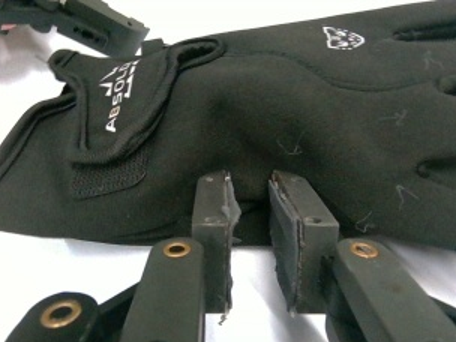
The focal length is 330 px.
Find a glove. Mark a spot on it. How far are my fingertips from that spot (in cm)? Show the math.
Where the fingertips would meet: at (247, 198), depth: about 11.2 cm
Glove: at (377, 101), depth: about 9.7 cm
Forward = object depth - fingertip depth = 9.7 - 11.2 = -1.5 cm
Right of the fingertips: about 3.8 cm
Down from the fingertips: about -3.0 cm
Distance = sqrt(forward^2 + right^2 + down^2) = sqrt((-1.5)^2 + 3.8^2 + (-3.0)^2) = 5.1 cm
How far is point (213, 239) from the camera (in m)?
0.07
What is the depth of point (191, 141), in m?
0.10
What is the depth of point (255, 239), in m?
0.11
